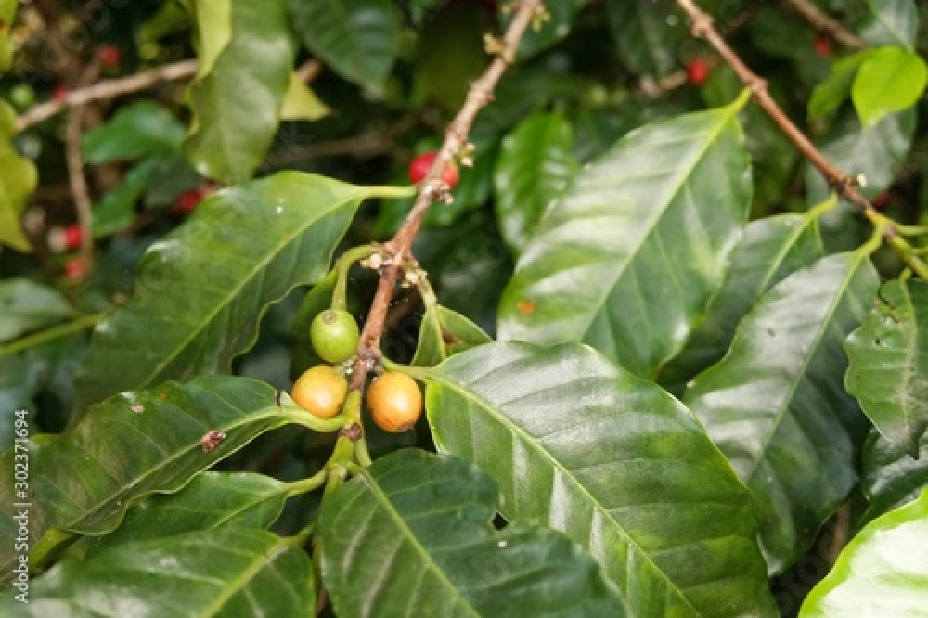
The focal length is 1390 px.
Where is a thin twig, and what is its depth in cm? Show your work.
Pixel: (106, 91)
Edge pixels: (17, 121), (195, 64)
Size in the image = √((195 − 17)² + (121 − 64)²) = 187 px
Real size ≈ 7.1 cm
Depth = focal length × real size / size in the image = 1390 × 7.1 / 187 = 52.8 cm
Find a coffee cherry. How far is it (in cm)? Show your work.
Pixel: (394, 401)
Edge pixels: (390, 372), (398, 433)
Size in the image = √((398 − 390)² + (433 − 372)²) = 62 px
Real size ≈ 1.4 cm
Depth = focal length × real size / size in the image = 1390 × 1.4 / 62 = 31.4 cm
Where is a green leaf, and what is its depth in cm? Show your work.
Pixel: (791, 399)
Edge pixels: (773, 570), (810, 266)
Size in the image = √((810 − 773)² + (570 − 266)²) = 306 px
Real size ≈ 7.7 cm
Depth = focal length × real size / size in the image = 1390 × 7.7 / 306 = 35.0 cm
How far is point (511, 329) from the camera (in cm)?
36.9
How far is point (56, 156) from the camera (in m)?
0.711
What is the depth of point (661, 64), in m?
0.517
